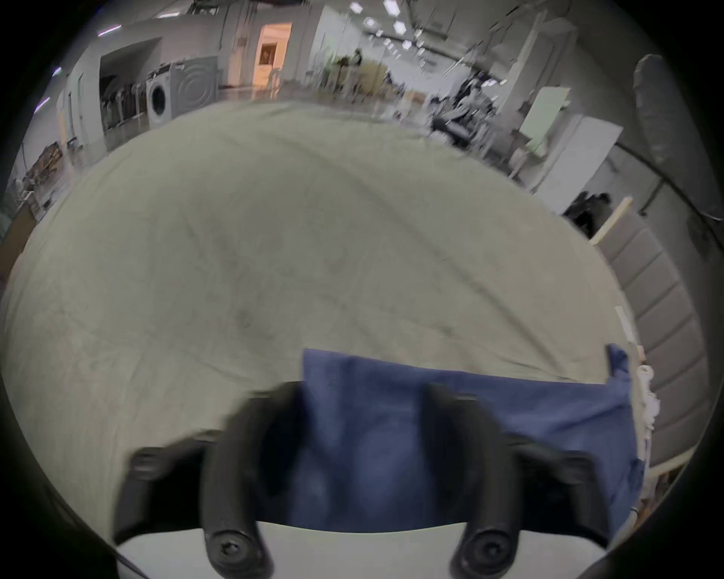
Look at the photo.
Query: Depth check: is the point at (373,336) in front of the point at (199,163) from the camera's point of view? Reply YES or NO.
Result: YES
Query: I'm checking: the point at (464,327) further than 3.4 inches from the camera? Reply YES or NO.
Result: YES
Query: Estimate depth: the point at (440,345).
Result: Somewhere near 5.6 inches.
Query: Tell me the distance between the camera and the point at (505,141).
Result: It's roughly 123.9 inches from the lens.
Query: Which is nearest the camera out of the point at (338,172) and the point at (259,373)?
Result: The point at (259,373), I think.
